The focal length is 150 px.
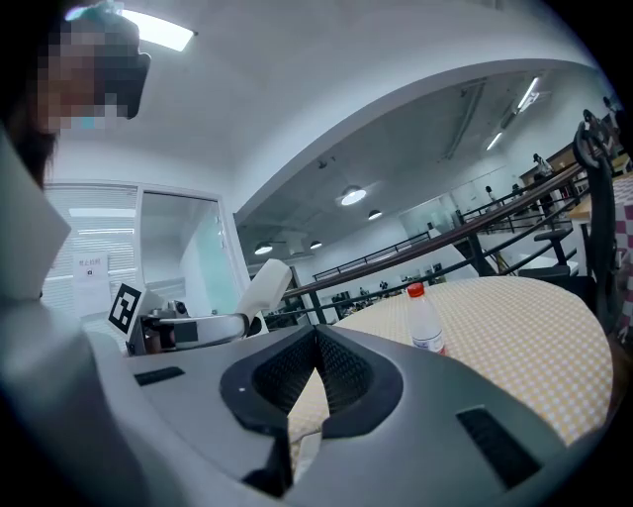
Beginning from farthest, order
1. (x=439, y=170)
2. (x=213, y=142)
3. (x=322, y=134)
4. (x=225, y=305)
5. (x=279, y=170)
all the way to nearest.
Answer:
1. (x=439, y=170)
2. (x=213, y=142)
3. (x=225, y=305)
4. (x=279, y=170)
5. (x=322, y=134)

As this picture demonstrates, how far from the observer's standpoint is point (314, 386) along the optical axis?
35.2 centimetres

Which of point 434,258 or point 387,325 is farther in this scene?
point 434,258

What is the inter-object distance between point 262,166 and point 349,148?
89.55 inches

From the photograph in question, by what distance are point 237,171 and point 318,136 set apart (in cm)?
138.2

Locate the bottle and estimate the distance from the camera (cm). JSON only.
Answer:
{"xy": [425, 320], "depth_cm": 22.6}

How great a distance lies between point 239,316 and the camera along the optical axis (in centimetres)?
13.4

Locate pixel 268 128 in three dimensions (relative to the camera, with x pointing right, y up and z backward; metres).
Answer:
(-0.605, 1.597, -1.542)

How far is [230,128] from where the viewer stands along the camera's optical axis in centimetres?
180.8

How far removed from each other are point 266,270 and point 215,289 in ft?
6.37

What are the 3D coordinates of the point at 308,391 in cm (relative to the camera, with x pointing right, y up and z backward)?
(-2.2, -40.0, -33.7)

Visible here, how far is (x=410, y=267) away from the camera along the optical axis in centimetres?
542.6

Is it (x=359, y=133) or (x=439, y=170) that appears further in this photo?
(x=439, y=170)

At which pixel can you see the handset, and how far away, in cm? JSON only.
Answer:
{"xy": [262, 286], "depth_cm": 16.4}

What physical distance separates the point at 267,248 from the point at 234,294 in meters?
2.77

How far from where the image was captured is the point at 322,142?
3.994 feet

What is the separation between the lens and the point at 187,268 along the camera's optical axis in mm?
1379

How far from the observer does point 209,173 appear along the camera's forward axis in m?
1.64

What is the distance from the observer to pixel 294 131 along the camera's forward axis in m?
1.31
